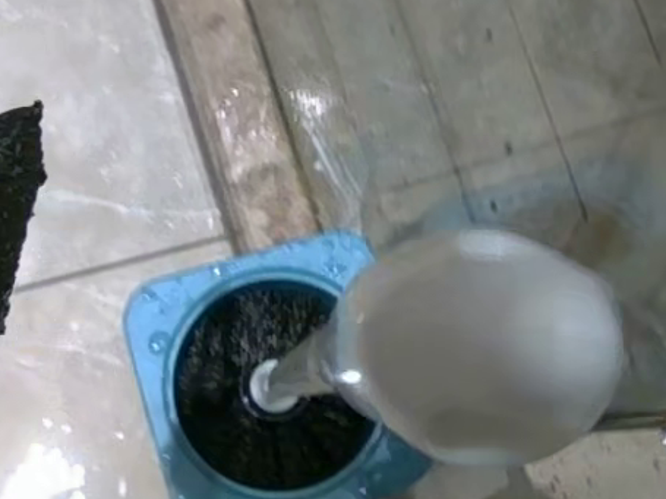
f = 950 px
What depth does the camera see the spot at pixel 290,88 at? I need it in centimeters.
51.3 centimeters.

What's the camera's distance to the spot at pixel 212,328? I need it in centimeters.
35.5 centimeters.

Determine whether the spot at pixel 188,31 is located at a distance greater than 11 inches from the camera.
Yes.

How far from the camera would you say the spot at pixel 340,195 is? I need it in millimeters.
520 millimeters.

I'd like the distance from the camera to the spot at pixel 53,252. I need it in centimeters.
51.8 centimeters.

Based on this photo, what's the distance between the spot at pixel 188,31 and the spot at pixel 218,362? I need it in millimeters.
231 millimeters.

